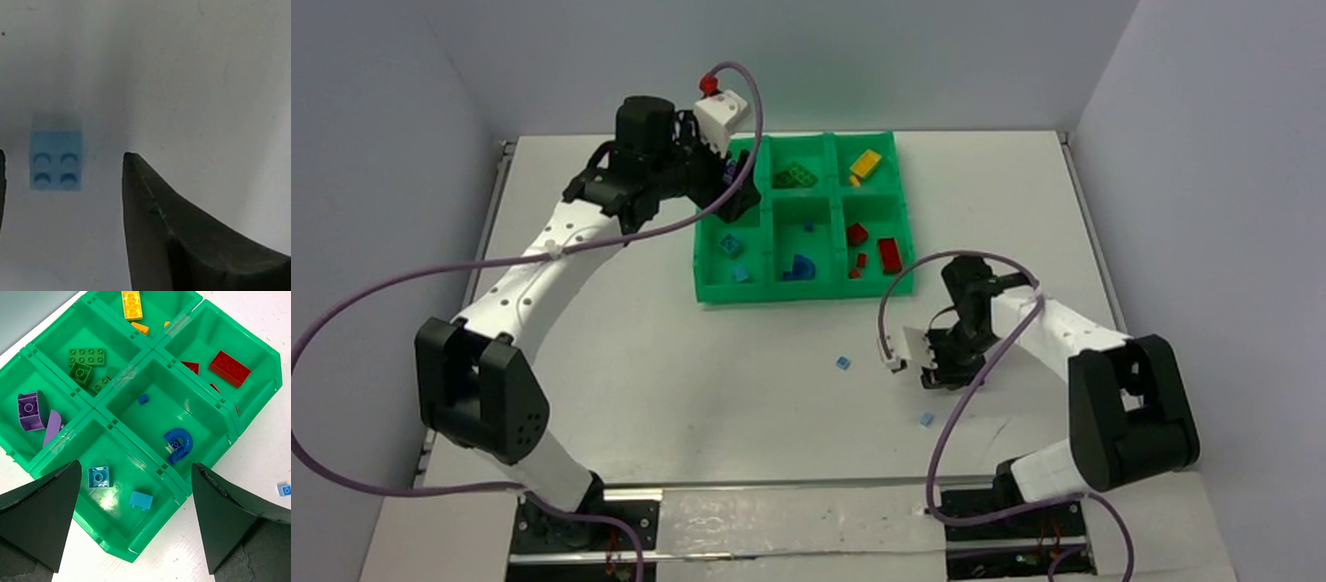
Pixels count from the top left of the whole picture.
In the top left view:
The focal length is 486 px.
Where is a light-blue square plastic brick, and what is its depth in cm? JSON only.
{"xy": [56, 159], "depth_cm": 14.7}
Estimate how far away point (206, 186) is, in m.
0.164
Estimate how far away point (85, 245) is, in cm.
18.0
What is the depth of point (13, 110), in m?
0.147
